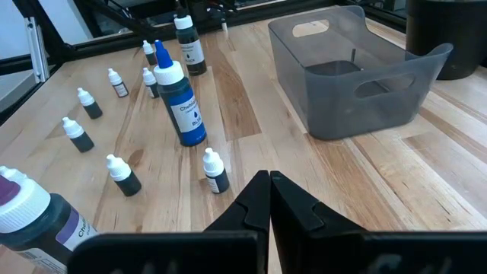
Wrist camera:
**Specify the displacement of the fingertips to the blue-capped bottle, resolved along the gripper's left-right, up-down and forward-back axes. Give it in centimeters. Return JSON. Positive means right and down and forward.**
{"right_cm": -8.1, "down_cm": 0.0, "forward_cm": 15.6}

